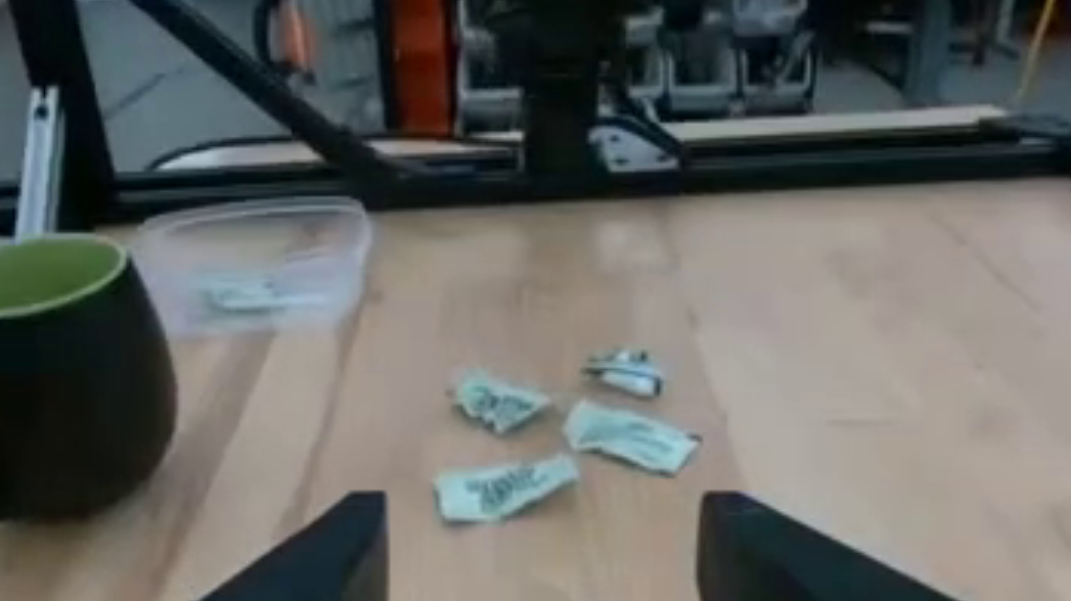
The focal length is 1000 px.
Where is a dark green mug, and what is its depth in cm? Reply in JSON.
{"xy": [32, 381], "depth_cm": 38.5}
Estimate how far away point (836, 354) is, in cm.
50.7
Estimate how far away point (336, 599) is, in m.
0.078
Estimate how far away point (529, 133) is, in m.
0.714
